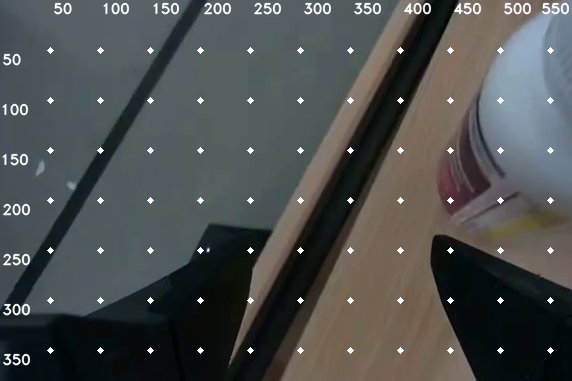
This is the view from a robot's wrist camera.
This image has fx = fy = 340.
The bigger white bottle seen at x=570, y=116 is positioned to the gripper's right.
